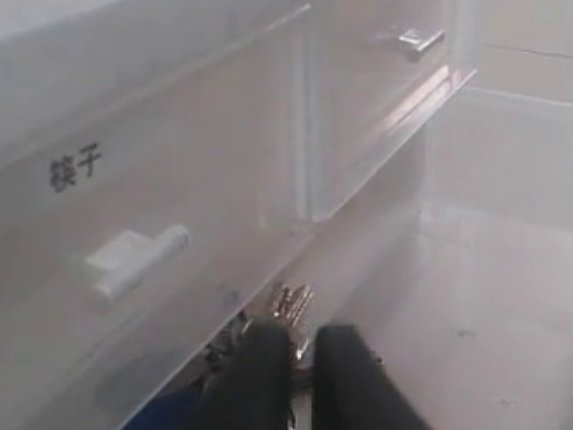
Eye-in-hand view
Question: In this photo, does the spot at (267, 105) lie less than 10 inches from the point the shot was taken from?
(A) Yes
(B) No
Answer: (A) Yes

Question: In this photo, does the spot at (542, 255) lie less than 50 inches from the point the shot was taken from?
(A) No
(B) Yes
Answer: (B) Yes

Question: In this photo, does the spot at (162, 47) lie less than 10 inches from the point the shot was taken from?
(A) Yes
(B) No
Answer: (A) Yes

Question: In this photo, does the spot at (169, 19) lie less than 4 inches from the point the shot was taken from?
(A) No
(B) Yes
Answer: (A) No

